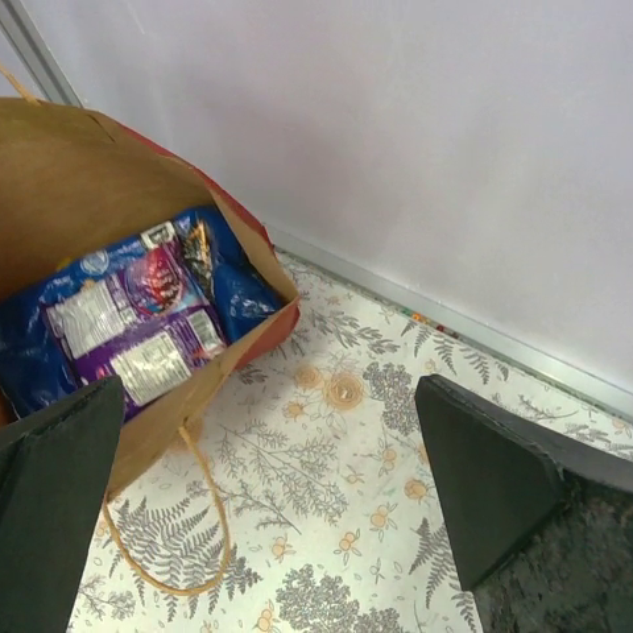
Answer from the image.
Looking at the image, how far left or right of the fingertips is the bag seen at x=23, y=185?
Answer:
7.6 inches left
From the fingertips, how far forward (along the gripper axis) is the bag?
Answer:
around 10.0 inches
